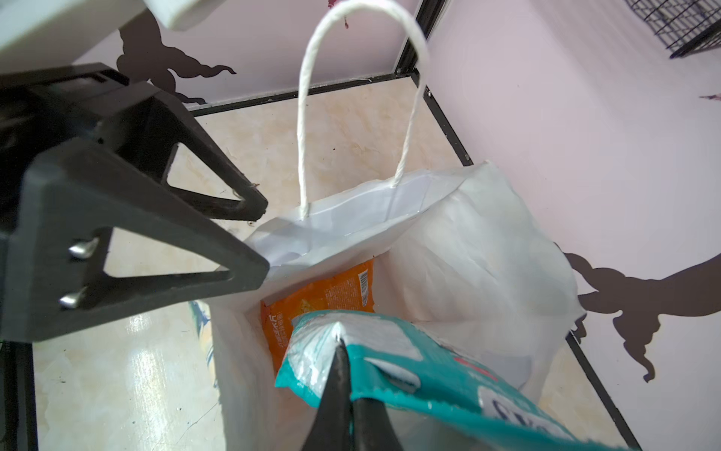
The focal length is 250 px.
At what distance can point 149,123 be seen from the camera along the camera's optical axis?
133 mm

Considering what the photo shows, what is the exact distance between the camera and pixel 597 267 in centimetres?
41.5

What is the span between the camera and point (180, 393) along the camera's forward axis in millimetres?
310

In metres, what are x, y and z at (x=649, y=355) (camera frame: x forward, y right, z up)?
(0.390, 0.460, -0.204)

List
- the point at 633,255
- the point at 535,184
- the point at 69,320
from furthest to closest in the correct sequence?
the point at 535,184 > the point at 633,255 > the point at 69,320

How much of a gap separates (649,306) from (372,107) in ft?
1.795

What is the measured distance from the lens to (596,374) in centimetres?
45.1

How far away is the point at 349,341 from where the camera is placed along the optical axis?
90 mm

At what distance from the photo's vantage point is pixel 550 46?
0.386 m

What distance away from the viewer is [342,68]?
22.57 inches

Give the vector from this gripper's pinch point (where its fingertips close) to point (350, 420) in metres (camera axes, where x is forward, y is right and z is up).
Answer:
(-0.028, 0.001, -0.001)

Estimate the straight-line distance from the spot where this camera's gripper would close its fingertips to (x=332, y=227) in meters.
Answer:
0.094

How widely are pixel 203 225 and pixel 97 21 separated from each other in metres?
0.074

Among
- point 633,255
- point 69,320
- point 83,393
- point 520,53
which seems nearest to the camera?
point 69,320

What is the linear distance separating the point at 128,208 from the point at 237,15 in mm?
453

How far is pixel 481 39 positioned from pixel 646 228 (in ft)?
1.259

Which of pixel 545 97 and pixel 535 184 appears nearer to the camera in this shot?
pixel 545 97

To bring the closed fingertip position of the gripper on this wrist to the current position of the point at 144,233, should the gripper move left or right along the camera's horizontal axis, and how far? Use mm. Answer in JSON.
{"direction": "left", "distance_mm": 70}

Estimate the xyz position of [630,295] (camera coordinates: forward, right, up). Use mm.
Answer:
(389, 432, -118)

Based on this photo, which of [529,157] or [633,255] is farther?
[529,157]

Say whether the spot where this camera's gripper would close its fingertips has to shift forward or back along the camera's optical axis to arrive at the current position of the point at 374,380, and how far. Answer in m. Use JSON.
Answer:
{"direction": "back", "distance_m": 0.019}

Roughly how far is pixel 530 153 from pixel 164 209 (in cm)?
54.3

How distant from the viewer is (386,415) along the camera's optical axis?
0.063 m

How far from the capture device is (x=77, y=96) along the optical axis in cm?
9.2

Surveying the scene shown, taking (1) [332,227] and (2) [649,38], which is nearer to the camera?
(1) [332,227]

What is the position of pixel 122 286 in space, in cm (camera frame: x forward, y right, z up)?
(10.0, -8.9, -2.7)

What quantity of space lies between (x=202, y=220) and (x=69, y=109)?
2.13 inches
